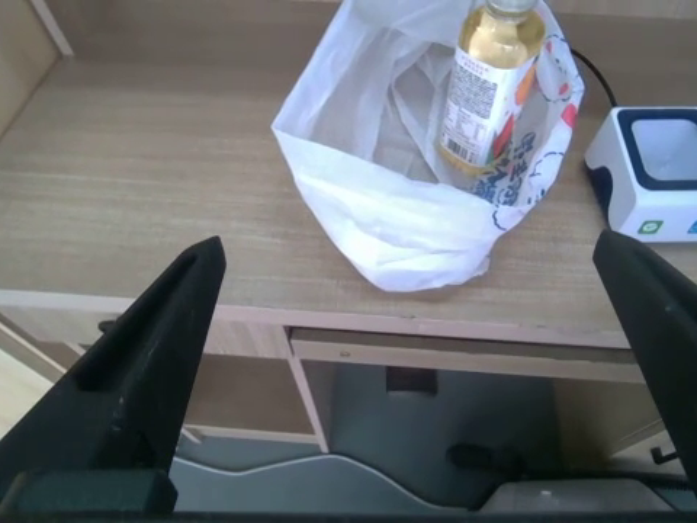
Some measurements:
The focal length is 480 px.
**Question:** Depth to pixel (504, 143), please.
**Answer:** roughly 17.9 inches

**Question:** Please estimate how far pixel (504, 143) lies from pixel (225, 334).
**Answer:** roughly 13.1 inches

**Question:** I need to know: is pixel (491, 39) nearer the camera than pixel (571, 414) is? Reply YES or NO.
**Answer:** YES

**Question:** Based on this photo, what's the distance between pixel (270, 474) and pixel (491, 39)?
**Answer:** roughly 35.3 inches

